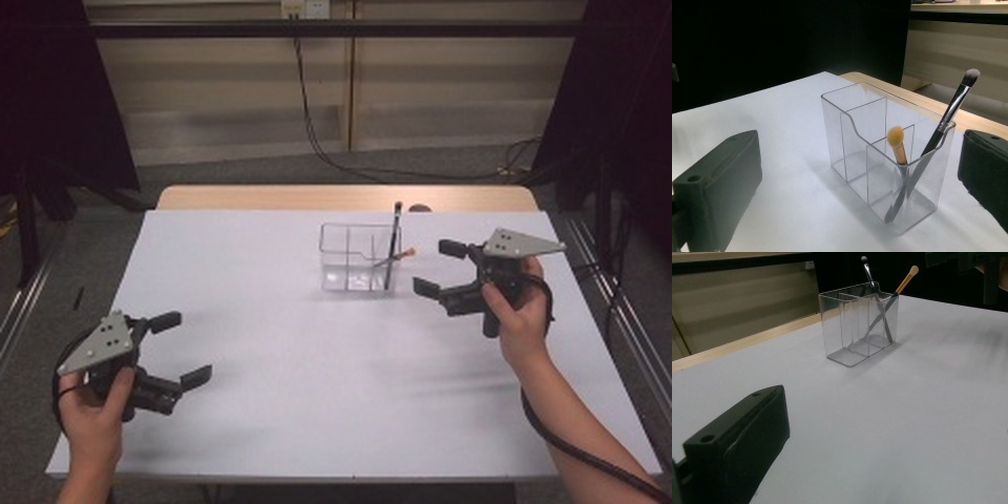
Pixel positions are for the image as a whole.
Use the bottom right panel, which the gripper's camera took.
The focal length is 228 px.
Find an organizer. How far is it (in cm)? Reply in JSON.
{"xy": [859, 325], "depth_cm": 32.5}
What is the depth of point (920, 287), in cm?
102.4
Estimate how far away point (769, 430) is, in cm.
7.1
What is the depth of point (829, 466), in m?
0.20
